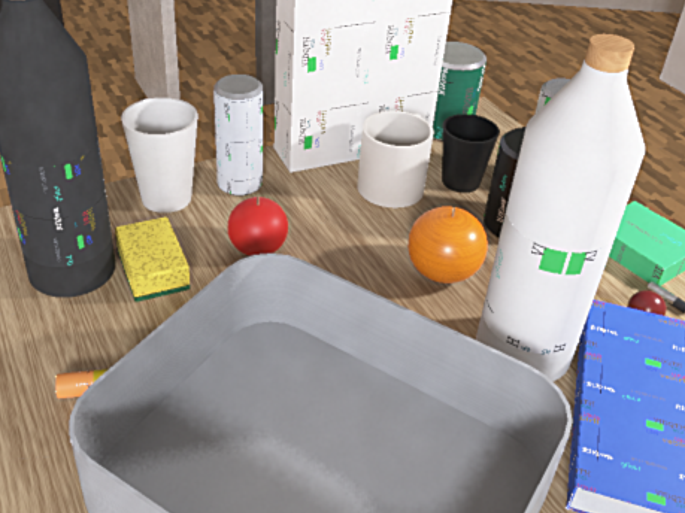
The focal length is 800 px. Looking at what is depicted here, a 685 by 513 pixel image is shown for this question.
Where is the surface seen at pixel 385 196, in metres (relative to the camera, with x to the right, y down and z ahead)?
(0.049, -0.070, 0.919)

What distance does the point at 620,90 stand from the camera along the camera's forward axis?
0.58m

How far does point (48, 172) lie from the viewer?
2.245 feet

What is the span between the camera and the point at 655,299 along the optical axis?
0.79m

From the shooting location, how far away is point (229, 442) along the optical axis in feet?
2.17

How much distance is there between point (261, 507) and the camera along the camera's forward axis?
61.9cm

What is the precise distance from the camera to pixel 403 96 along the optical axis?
3.171 feet

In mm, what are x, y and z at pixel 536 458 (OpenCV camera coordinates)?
(156, 163, 670)

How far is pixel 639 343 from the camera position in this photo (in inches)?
29.37

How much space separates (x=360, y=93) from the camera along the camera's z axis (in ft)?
3.08

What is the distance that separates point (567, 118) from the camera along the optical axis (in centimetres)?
58.9

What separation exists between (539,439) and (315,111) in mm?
454

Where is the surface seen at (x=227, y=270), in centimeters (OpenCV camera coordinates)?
(-10.1, 1.2, 69.8)
